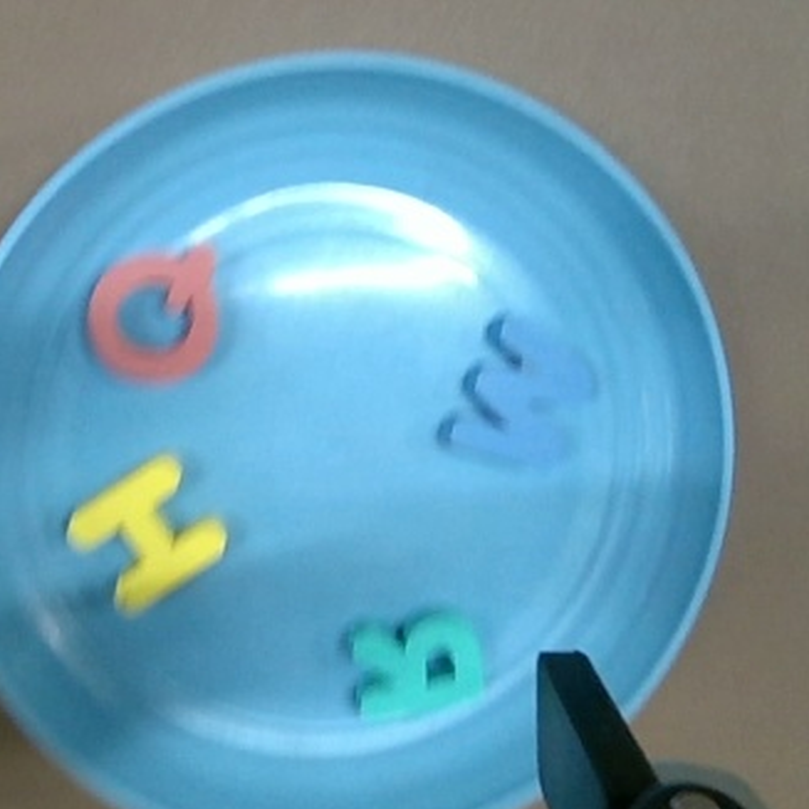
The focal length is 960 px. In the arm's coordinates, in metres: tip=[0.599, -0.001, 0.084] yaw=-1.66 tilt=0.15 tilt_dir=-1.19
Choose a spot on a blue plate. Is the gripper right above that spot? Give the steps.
Blue plate: at (332, 419)
Going straight down, the gripper lands at: (232, 533)
Error right in the image ≈ 0.028 m
Error up in the image ≈ 0.029 m
Image right, in the arm's axes = (cos(yaw), sin(yaw)) = (cos(-1.66), sin(-1.66)) = (-0.089, -0.996)
Image up, in the arm's axes = (-sin(yaw), cos(yaw)) = (0.996, -0.089)
Move = error right × image right + error up × image up = 0.028 × (-0.089, -0.996) + 0.029 × (0.996, -0.089) = (0.026, -0.030) m
Target = tip + move = (0.599, -0.001) + (0.026, -0.030) = (0.625, -0.031) m
Distance to move = √(0.026² + (-0.030)²) = 0.040 m
Lined up (within 0.02 m)? 0.040 ≥ 0.02, so no
